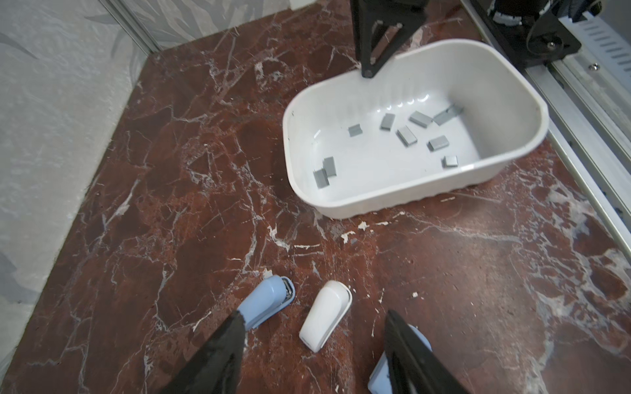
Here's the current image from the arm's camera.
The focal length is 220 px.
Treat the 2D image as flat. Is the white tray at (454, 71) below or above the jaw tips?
Above
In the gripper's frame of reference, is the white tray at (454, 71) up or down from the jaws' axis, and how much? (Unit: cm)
9.4 cm up
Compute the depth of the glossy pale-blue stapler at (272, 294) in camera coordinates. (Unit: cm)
Approx. 21.4 cm
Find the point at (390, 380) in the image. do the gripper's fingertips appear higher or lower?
Higher
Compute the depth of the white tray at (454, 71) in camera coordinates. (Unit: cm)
Approx. 27.6 cm
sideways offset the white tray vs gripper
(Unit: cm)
17.8 cm to the right
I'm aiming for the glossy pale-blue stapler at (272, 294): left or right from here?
Left
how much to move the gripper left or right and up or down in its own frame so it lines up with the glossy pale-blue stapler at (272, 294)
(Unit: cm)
3.8 cm to the left and 8.8 cm down
